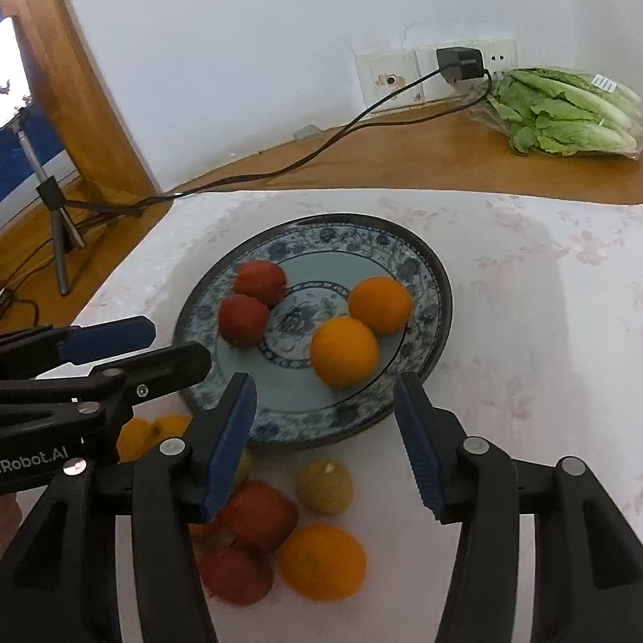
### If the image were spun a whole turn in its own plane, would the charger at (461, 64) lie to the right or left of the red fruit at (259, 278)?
Right

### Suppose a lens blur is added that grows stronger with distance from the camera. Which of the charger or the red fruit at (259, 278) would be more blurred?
The charger

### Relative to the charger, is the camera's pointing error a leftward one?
Yes

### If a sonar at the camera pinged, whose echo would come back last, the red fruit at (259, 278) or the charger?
The charger

